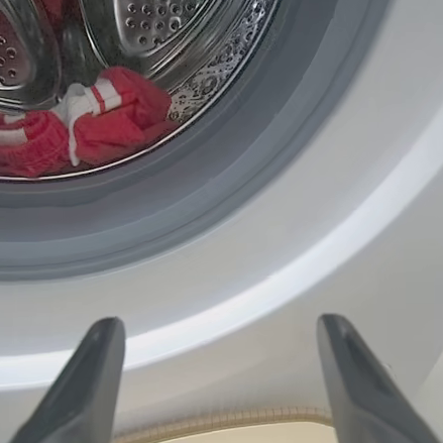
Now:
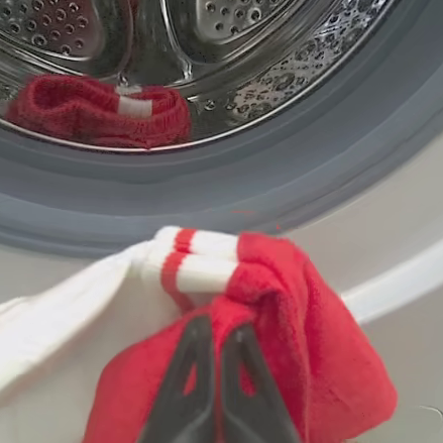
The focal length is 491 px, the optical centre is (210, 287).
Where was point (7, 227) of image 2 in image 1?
out of view
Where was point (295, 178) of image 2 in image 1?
[202, 185]
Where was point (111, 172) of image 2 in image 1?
[45, 200]
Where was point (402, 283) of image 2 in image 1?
[317, 259]
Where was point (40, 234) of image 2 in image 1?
out of view
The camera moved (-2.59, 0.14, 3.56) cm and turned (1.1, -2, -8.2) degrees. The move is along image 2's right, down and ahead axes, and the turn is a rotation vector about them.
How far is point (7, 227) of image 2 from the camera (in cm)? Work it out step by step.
Match in image 1: out of view, so can't triangulate
Depth ≈ 21.2 cm
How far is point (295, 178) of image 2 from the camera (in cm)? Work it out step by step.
Match in image 1: (202, 185)
Lens distortion: small
With the camera's turn undone = (202, 185) rotated by (-1.1, 2, 8.2) degrees = (233, 196)
Disparity in x = 233 - 295 = -62 px
Pixels from centre = 233 - 210 = 23 px
Depth = (focal length · move right - pixels from centre · move ahead) / disparity = (491 · (-2.59) - 23 · 3.56) / (-62) = (-1271.69 - 81.88) / (-62) = -1353.57 / (-62) = 21.8 cm
